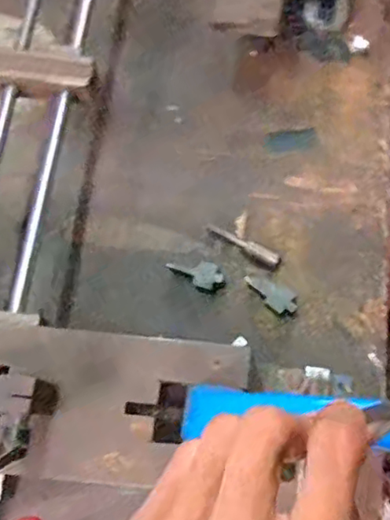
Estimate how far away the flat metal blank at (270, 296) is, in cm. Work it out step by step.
Edge pixels: (247, 275), (295, 314)
Physical size ≈ 6.0 cm
Apparent size = √((295 − 247)² + (314 − 275)²) = 62 px
Focal length ≈ 600 px
Depth = focal length × physical size / apparent size = 600 × 6.0 / 62 = 58.1 cm
